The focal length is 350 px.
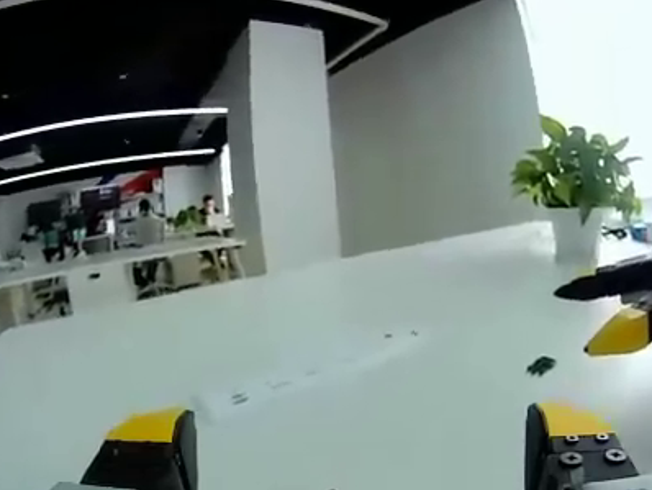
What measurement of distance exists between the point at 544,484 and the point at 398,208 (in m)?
3.365

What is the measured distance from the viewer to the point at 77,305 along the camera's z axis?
170.7cm

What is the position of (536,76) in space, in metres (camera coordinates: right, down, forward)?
(1.491, -1.234, 1.955)

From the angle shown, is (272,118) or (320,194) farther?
(320,194)

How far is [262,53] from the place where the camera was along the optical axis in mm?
2776

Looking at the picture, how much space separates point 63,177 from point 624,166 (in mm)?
6538

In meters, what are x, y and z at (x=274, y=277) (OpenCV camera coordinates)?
(-0.129, 0.081, 0.857)

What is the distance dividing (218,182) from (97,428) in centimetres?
521.1

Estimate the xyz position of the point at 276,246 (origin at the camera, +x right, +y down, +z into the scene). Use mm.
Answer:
(-435, 14, 3010)

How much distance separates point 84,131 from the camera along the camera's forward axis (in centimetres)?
439.4

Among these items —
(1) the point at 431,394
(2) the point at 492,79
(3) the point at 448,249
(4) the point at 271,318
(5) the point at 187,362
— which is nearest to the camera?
(1) the point at 431,394

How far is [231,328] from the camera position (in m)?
0.516

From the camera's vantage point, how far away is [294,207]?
3074mm

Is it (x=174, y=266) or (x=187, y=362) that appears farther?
(x=174, y=266)

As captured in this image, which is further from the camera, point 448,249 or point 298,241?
point 298,241

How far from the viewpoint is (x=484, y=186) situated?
98.03 inches

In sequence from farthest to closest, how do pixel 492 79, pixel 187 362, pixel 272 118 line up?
pixel 272 118 → pixel 492 79 → pixel 187 362

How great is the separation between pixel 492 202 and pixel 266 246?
189.2cm

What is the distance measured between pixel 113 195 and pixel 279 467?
219.42 inches

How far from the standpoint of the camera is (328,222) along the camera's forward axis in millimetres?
3265

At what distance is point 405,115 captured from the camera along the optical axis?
3079 mm

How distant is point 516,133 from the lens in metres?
2.165

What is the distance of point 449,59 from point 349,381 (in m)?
2.983
